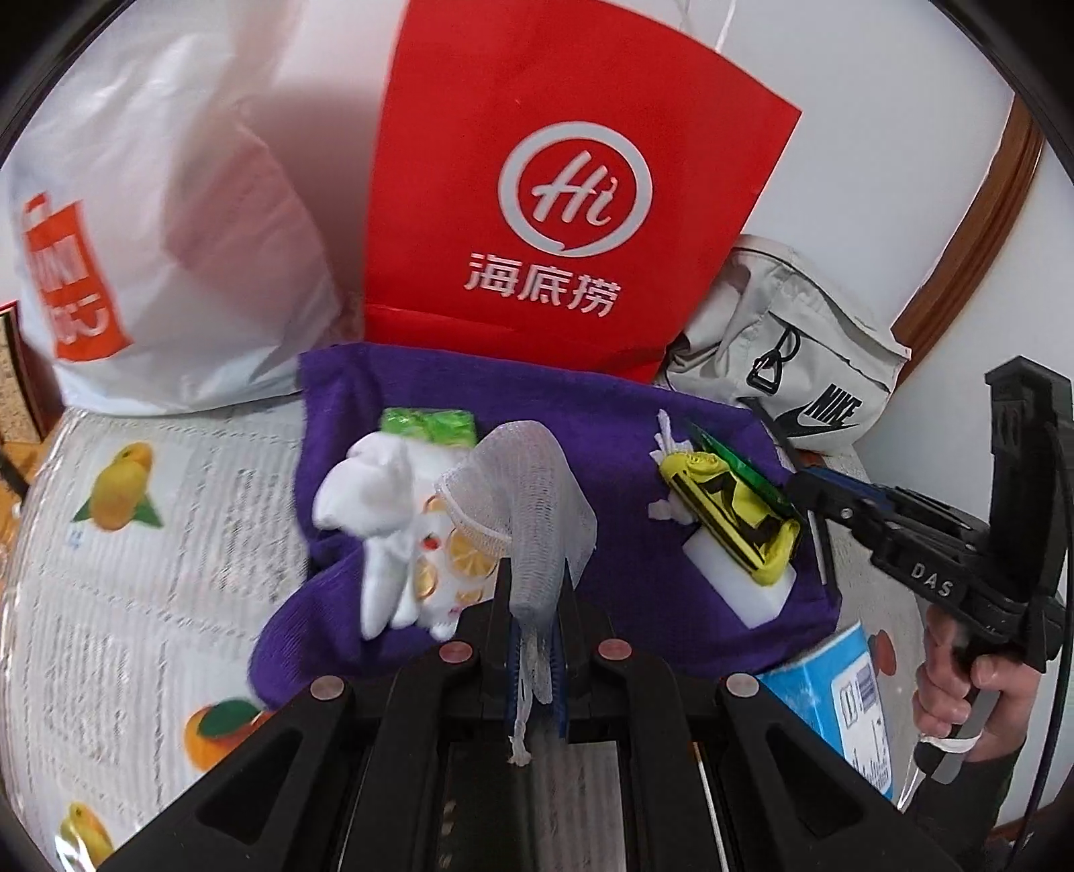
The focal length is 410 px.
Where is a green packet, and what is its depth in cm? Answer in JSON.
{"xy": [430, 424], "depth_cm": 23.0}
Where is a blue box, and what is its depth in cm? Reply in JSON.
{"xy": [840, 698], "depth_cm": 16.3}
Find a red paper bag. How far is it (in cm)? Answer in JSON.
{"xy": [571, 202], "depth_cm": 19.3}
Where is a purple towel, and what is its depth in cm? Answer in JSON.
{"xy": [605, 416], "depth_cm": 30.0}
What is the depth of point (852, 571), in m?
0.318
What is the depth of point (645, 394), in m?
0.298
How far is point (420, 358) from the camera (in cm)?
24.8
